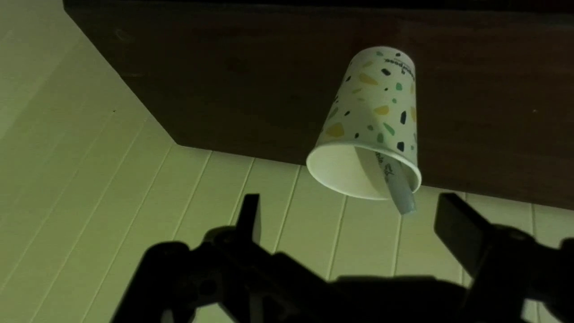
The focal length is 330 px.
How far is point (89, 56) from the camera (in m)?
0.790
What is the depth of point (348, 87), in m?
0.268
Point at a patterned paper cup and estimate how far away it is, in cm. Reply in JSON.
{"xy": [381, 108], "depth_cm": 24.4}
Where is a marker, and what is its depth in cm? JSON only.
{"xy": [400, 189], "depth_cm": 25.7}
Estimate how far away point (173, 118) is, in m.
0.499
